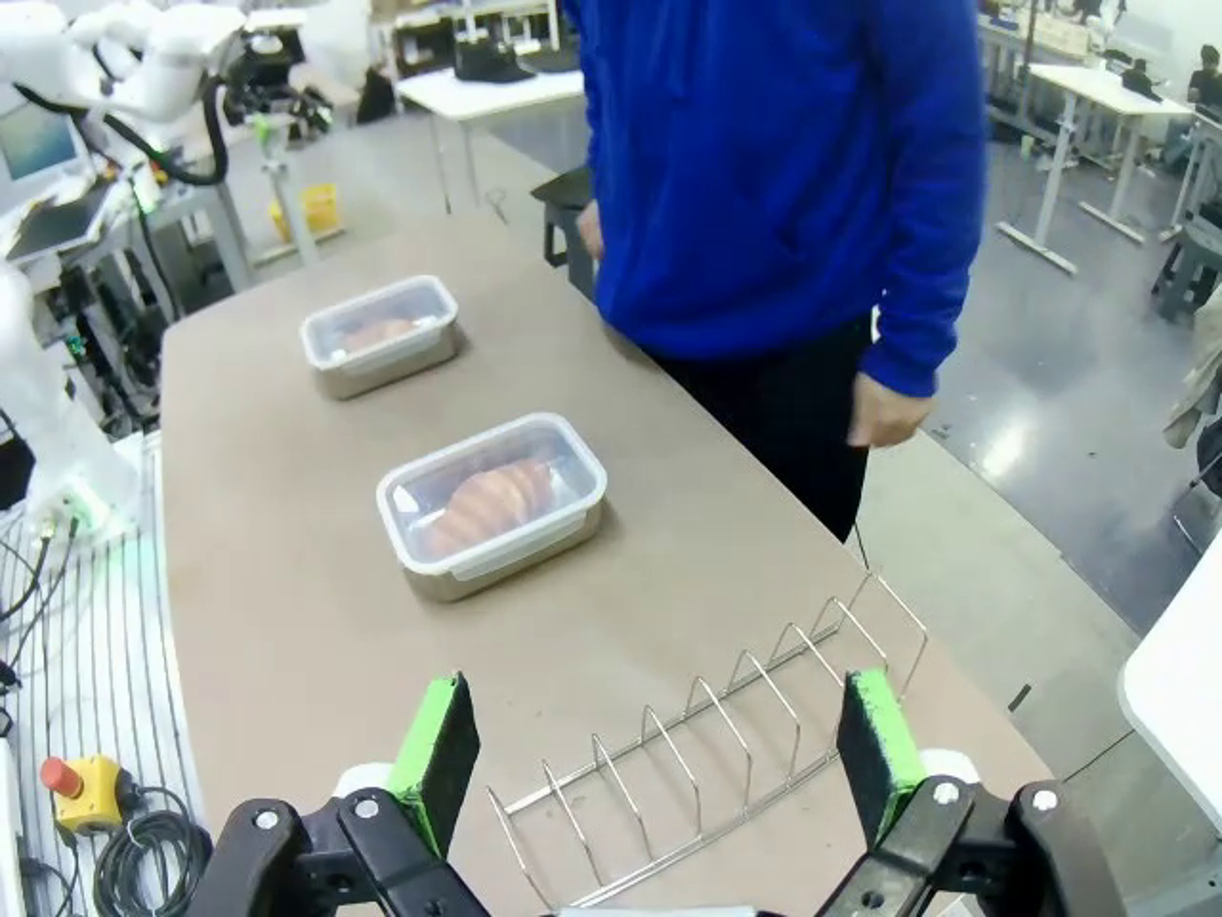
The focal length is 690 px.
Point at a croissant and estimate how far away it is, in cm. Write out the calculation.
Position in the image: (503, 497)
Edges: (430, 529), (549, 478)
Apparent size = √((549 - 430)² + (529 - 478)²) = 129 px
Physical size ≈ 12.7 cm
Depth = focal length · physical size / apparent size = 690 · 12.7 / 129 = 67.9 cm
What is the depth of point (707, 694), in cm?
51.0
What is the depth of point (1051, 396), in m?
2.03
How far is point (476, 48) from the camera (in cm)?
175.7
